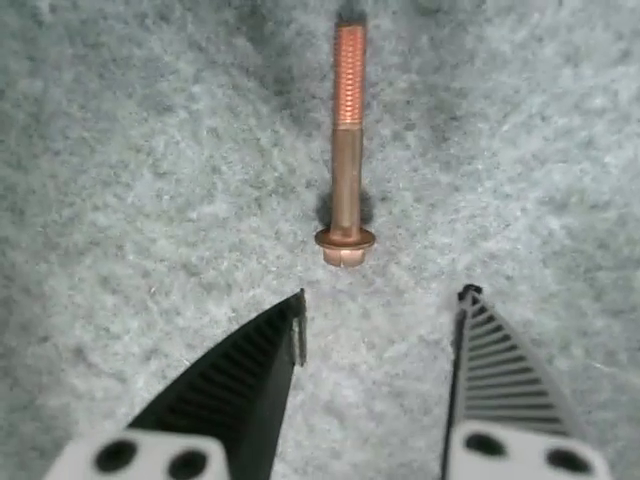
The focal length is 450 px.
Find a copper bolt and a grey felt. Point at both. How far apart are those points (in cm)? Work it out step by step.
Copper bolt: pixel (347, 150), depth ≈ 14.5 cm
Grey felt: pixel (121, 150), depth ≈ 15.0 cm
Gap across the image ≈ 7.5 cm
Depth gap = 15.0 - 14.5 = 0.5 cm
Straight-line distance = sqrt(gap across the image^2 + depth gap^2) = sqrt(7.5^2 + 0.5^2) = 7.5 cm
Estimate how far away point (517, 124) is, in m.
0.140
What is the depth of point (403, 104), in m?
0.139
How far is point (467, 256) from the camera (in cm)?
15.9
